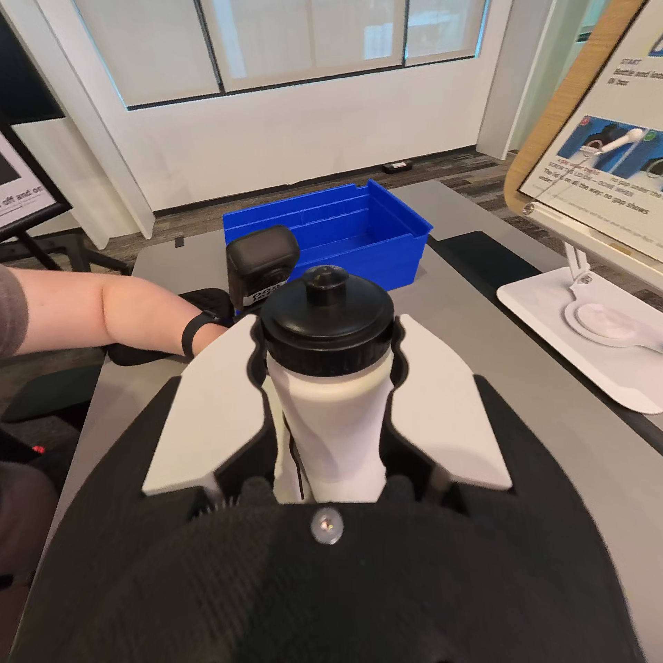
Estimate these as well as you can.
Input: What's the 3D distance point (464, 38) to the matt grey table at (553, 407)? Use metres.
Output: around 3.48 meters
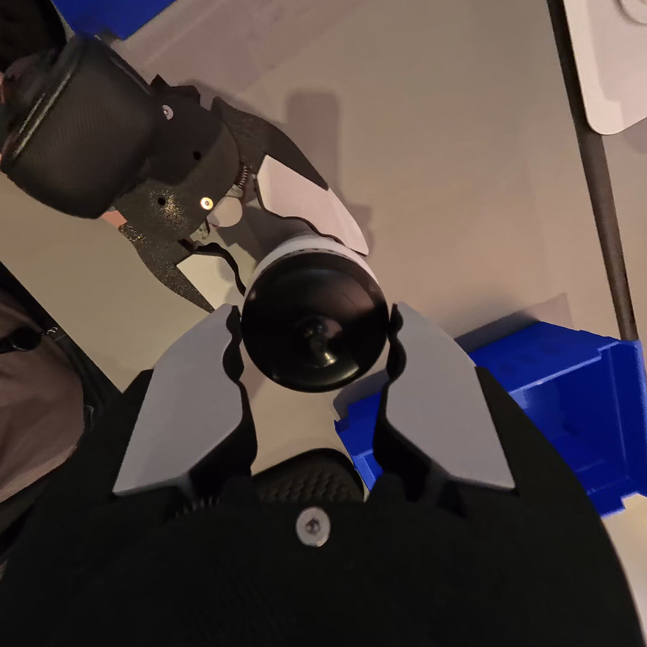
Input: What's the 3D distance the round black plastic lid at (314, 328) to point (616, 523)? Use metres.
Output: around 0.71 meters
